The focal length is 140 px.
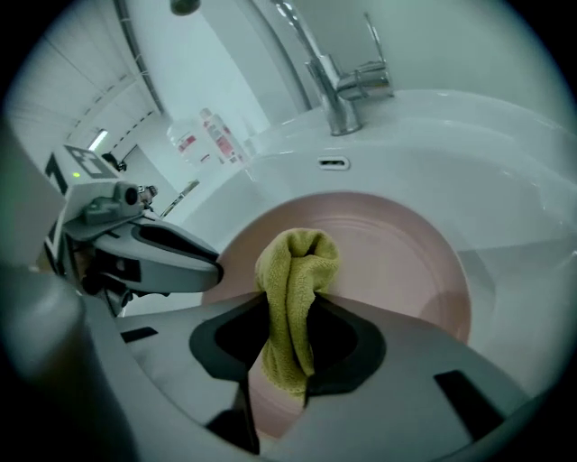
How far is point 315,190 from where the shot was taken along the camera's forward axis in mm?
221

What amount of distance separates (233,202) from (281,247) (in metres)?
0.337

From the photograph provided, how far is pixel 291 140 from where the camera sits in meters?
0.260

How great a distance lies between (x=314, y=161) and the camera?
19.0 cm

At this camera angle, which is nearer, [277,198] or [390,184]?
[390,184]

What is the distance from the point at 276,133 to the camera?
1.033ft

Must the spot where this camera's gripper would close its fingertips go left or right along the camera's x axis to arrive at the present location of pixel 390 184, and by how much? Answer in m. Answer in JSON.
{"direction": "right", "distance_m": 0.115}

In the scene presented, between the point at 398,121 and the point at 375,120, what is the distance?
0.032 metres

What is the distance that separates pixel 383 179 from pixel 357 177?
0.106 ft

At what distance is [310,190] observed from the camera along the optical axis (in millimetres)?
233

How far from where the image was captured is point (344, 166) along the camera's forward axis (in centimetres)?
15.6

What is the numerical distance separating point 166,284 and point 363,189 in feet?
0.694

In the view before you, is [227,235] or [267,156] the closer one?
[267,156]

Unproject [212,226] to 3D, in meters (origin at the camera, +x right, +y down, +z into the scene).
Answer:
(-0.221, -0.009, 0.364)

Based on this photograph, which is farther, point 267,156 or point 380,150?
point 267,156

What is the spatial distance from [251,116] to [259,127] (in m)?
0.046

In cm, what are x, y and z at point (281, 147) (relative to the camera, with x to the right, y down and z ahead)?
(-1.5, -17.0, 25.7)

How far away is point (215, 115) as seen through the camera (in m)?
0.301

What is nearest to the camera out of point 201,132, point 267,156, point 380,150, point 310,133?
point 380,150

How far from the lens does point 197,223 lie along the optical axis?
34.5 cm

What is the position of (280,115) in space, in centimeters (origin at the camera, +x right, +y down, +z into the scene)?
(-2.4, -33.6, 33.0)

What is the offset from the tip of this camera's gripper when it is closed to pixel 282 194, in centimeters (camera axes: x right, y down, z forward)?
(-0.8, -13.7, 21.0)

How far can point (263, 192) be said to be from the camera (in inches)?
15.05

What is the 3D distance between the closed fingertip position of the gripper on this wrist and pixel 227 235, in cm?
32.7

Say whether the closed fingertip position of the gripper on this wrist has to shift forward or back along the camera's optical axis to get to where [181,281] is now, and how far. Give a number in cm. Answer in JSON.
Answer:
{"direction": "back", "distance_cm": 2.9}

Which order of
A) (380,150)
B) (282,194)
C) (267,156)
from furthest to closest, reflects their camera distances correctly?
(282,194)
(267,156)
(380,150)

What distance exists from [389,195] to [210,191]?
41.2cm
